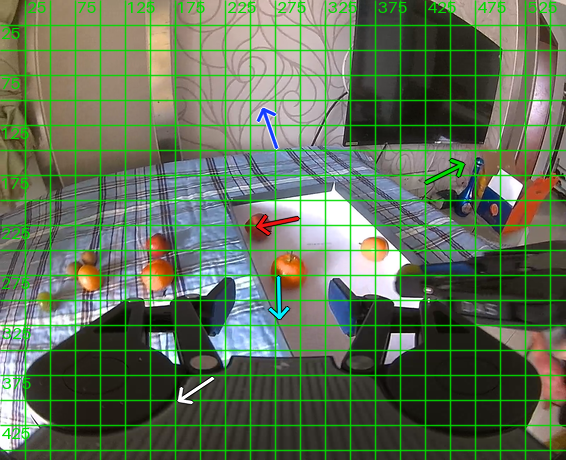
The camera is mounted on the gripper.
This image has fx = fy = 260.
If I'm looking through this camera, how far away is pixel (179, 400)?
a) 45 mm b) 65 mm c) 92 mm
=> a) 45 mm
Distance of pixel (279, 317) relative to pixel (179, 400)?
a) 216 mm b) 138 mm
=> a) 216 mm
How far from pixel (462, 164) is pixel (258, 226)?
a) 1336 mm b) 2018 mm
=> a) 1336 mm
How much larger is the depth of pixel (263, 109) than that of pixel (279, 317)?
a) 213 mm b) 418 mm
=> b) 418 mm
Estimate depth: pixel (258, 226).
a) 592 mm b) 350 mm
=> b) 350 mm
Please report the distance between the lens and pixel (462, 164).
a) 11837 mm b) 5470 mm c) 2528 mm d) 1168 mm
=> d) 1168 mm
